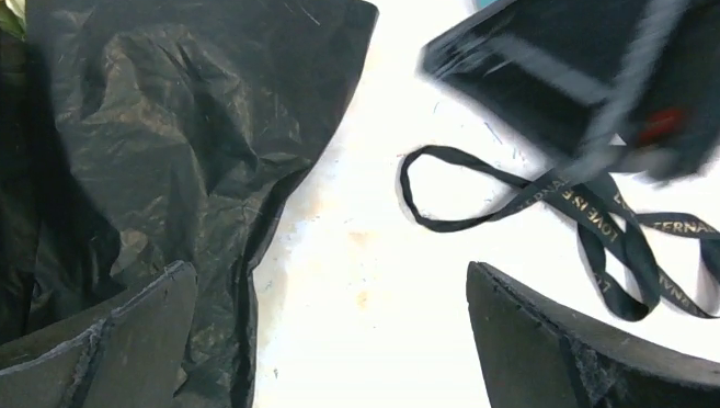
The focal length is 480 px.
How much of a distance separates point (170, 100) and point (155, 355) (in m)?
0.229

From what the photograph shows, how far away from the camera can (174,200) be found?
29.9 centimetres

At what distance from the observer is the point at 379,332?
1.181 feet

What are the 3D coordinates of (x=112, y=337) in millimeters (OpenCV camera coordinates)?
(-49, 26, 90)

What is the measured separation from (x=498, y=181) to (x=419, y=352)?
16.0cm

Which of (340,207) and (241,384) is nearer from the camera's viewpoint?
(241,384)

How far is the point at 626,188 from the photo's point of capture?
0.442 metres

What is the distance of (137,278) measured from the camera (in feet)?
0.938

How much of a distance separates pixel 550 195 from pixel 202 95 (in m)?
0.291

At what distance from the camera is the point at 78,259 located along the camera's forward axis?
0.283 metres

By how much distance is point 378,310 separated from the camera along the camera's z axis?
36.4 cm

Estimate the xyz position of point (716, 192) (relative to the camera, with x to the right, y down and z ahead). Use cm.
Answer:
(33.5, -1.1, 46.6)

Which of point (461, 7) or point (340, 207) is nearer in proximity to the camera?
point (340, 207)

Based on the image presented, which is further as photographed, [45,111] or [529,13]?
[45,111]

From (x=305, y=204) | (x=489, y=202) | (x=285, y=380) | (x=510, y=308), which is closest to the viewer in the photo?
(x=510, y=308)

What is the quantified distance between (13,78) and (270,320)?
24.5cm

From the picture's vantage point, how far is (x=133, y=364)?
99 millimetres

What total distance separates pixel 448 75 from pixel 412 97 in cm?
24.1

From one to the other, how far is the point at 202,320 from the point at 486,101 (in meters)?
0.229

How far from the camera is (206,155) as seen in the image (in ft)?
1.015

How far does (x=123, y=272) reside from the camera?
0.928ft

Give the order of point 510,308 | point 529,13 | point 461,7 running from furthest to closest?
point 461,7 → point 529,13 → point 510,308

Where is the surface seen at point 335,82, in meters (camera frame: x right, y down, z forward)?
(-0.018, -0.087, 0.341)
